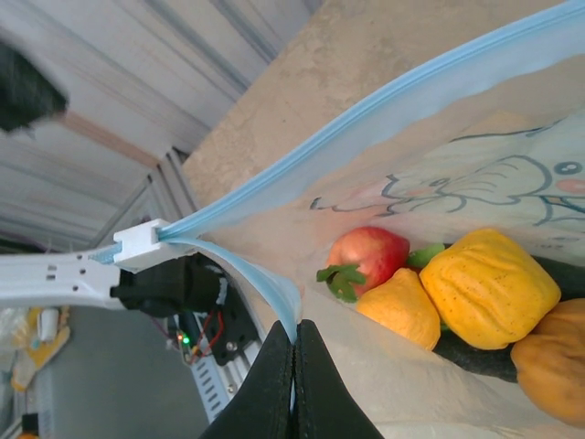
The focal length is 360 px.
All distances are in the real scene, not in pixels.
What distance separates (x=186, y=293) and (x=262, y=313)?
0.099 meters

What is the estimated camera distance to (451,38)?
429 mm

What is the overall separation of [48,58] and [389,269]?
1.781 feet

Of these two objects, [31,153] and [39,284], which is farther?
[31,153]

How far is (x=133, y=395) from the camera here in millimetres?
543

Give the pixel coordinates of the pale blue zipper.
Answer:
(365,113)

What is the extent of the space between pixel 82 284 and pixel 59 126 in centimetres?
33.0

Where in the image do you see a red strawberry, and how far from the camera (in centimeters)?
[366, 261], 27.5 centimeters

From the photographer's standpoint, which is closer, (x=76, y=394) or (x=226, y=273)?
(x=226, y=273)

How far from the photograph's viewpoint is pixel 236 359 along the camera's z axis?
459 millimetres

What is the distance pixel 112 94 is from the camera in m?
0.577

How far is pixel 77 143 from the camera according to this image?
601mm

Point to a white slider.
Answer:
(142, 242)

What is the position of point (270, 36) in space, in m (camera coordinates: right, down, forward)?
(-0.036, -0.321, 0.635)

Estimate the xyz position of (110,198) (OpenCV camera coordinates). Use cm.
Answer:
(-35.2, -3.8, 70.0)

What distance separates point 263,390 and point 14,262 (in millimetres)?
406

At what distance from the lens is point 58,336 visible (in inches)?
26.99

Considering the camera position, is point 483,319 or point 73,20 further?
point 73,20

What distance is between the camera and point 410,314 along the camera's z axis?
22.8 cm

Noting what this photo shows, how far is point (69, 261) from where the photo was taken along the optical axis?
0.376 metres
